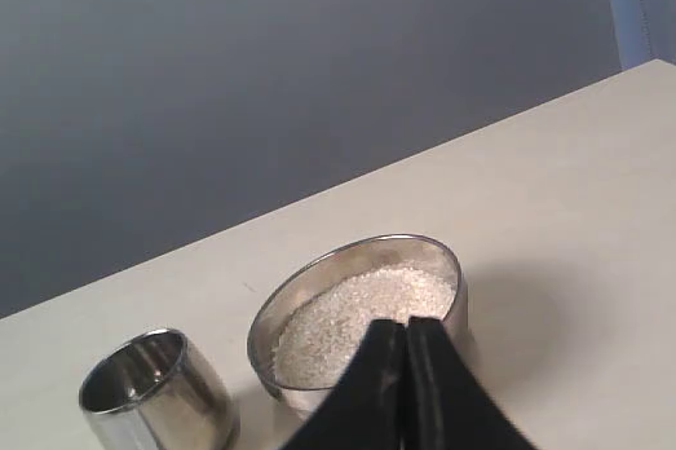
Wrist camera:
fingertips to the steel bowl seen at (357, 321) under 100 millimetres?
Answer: No
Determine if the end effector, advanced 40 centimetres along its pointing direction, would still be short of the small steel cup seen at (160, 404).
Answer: No
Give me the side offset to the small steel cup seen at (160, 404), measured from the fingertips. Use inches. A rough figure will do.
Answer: left by 5
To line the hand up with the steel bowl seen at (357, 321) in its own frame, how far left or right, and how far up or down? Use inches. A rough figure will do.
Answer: left by 1, down by 6
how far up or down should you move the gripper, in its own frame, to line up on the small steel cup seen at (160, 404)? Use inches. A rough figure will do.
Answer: down by 7
